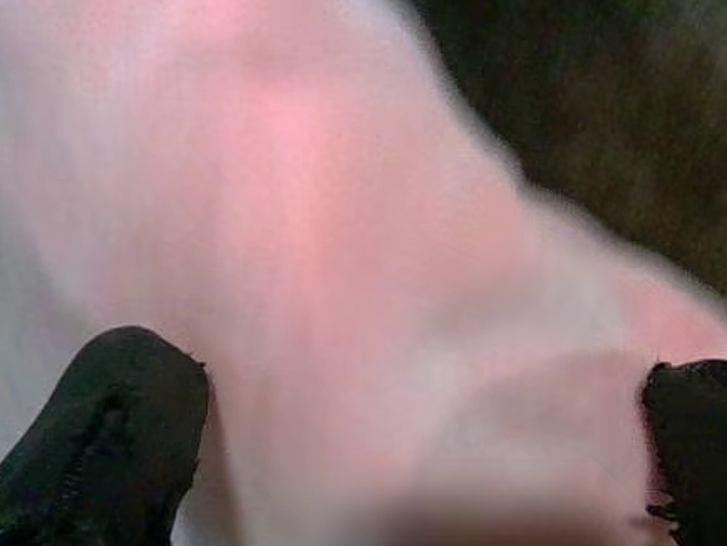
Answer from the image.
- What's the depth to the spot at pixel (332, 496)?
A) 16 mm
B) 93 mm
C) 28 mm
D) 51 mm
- B
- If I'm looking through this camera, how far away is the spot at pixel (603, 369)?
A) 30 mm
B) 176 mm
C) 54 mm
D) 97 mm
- D
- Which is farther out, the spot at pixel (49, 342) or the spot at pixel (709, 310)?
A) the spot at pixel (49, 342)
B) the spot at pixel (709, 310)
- A
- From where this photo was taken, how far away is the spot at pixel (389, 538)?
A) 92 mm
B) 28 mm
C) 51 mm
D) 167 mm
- A
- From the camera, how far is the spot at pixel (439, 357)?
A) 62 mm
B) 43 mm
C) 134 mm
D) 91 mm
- D
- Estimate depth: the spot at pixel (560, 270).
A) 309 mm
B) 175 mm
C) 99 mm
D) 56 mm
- C
